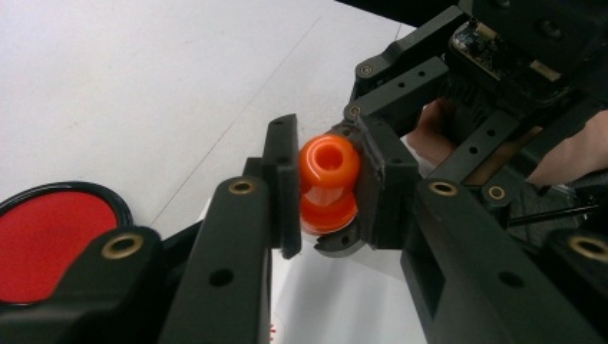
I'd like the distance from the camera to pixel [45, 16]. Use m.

~0.267 meters.

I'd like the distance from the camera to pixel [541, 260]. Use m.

~0.061 meters.

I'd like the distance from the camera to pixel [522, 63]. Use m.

~0.115 meters.

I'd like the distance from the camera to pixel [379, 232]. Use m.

~0.085 meters.

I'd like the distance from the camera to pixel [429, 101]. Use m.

~0.145 meters.

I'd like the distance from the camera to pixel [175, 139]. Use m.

~0.212 meters.

